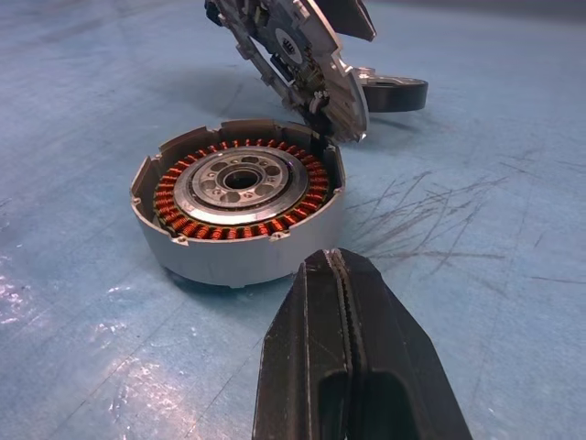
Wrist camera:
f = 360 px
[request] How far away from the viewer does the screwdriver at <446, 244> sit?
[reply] The camera can't see the screwdriver from here.
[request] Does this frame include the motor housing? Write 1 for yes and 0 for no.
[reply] 1
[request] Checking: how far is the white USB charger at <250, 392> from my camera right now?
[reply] This image doesn't seem to have a white USB charger in it.
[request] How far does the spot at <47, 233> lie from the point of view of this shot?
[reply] 18 centimetres
